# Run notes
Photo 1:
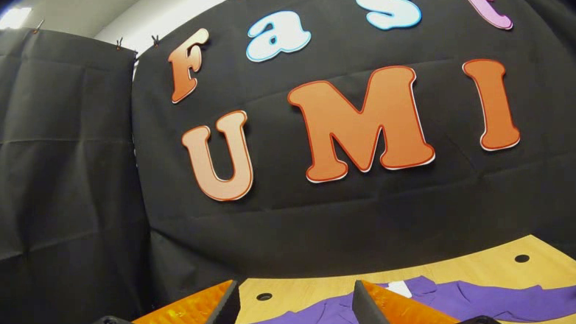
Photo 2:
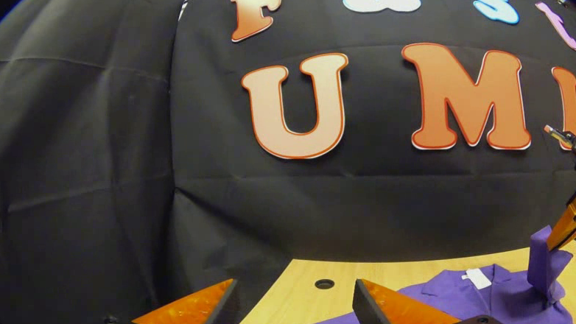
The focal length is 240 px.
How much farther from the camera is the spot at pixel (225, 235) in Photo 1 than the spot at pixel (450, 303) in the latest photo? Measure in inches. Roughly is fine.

20

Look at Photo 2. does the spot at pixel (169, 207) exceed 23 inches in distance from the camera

yes

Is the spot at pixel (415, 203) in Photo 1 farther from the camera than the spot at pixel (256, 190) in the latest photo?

no

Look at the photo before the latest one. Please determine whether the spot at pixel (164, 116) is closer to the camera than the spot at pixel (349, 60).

no

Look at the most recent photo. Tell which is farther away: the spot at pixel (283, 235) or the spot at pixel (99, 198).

spot at pixel (283, 235)

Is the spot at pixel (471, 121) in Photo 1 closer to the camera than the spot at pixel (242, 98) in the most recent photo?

yes

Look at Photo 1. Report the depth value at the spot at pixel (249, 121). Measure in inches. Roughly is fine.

31

